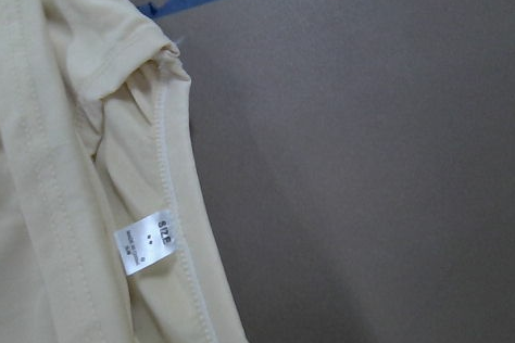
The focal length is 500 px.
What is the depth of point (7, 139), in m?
0.219
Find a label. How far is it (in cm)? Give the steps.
Pixel: (145, 242)
Opposite edges: (121, 254), (172, 229)
Apparent size = sqrt((172 - 121)^2 + (254 - 229)^2) = 57 px
Physical size: about 2.5 cm
Depth = focal length * physical size / apparent size = 500 * 2.5 / 57 = 21.9 cm
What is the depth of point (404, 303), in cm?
22.9
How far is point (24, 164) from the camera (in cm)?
21.6
